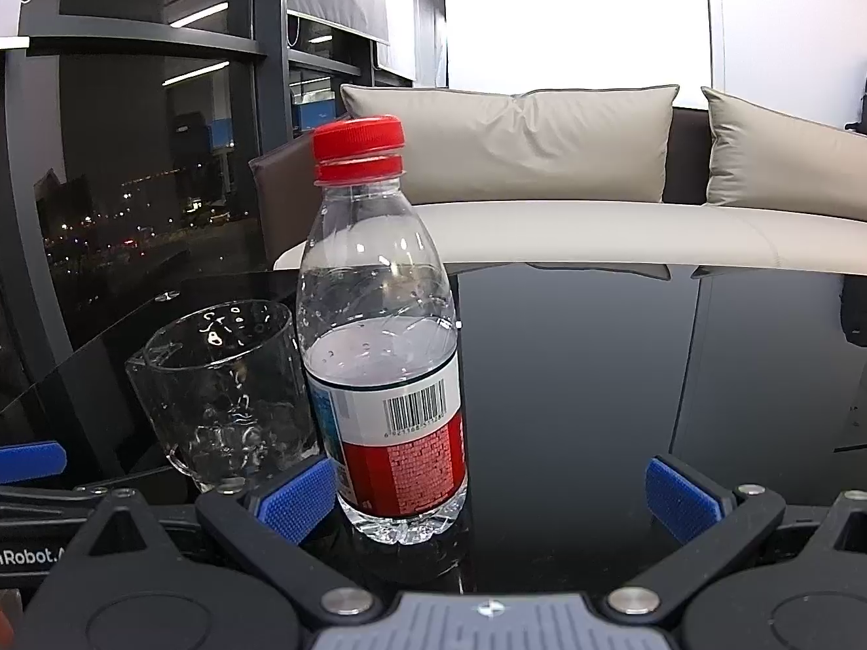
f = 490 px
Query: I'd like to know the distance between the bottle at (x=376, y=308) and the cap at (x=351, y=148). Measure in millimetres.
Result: 60
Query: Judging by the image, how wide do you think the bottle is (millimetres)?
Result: 65
